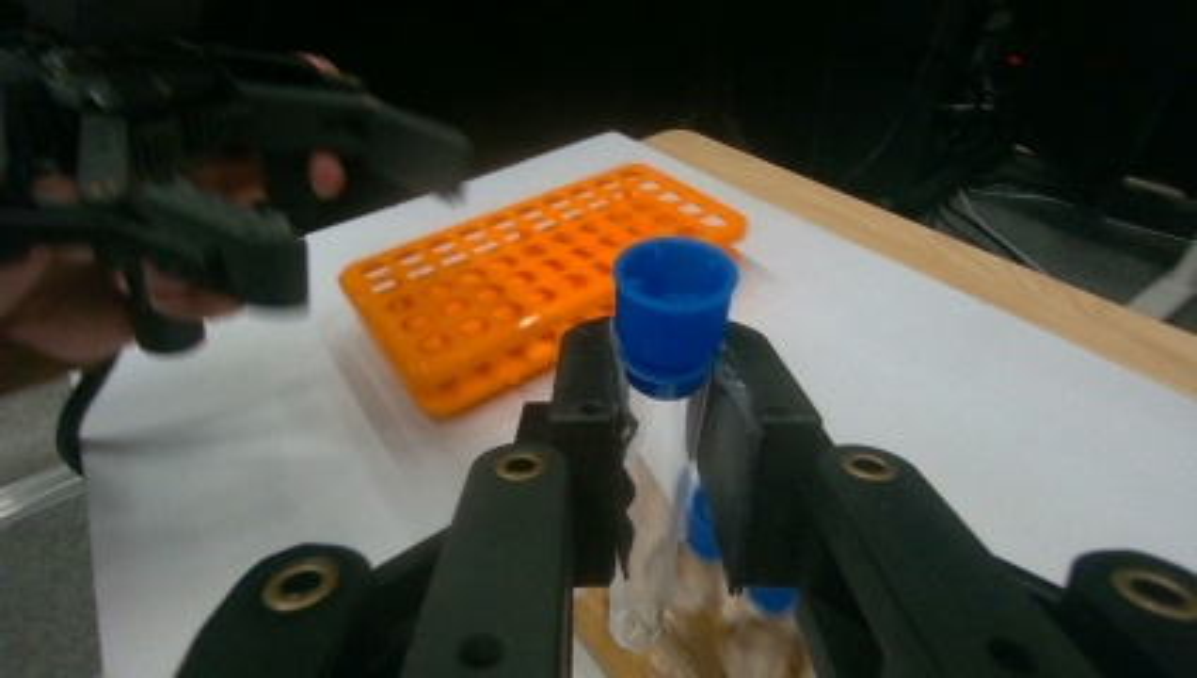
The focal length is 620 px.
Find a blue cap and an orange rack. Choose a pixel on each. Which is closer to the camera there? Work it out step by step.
Blue cap: at (676, 272), depth ≈ 7.4 cm
Orange rack: at (472, 298), depth ≈ 35.3 cm
Compare the depths: 7.4 < 35.3
Answer: blue cap
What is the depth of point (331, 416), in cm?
35.2
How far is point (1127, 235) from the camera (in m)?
1.598
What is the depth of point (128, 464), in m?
0.331
